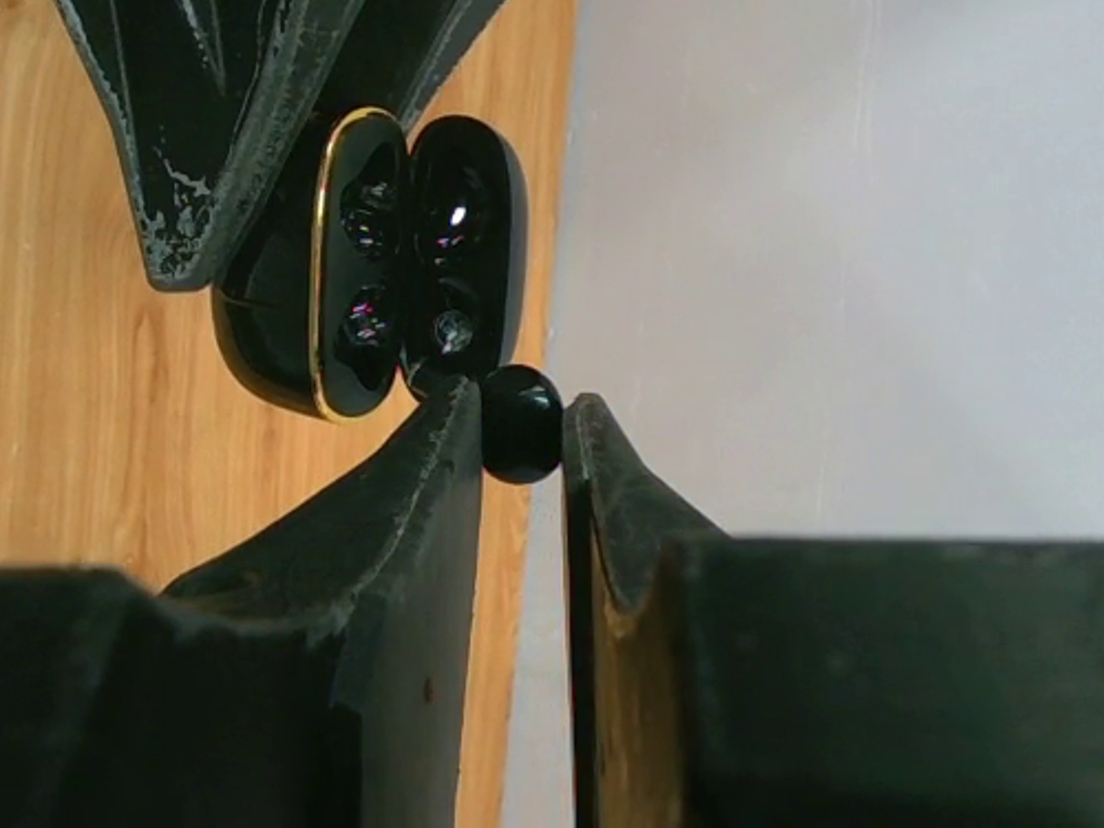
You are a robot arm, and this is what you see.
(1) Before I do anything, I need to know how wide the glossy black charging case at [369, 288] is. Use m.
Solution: 0.05 m
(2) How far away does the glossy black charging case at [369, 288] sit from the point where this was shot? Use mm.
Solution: 156 mm
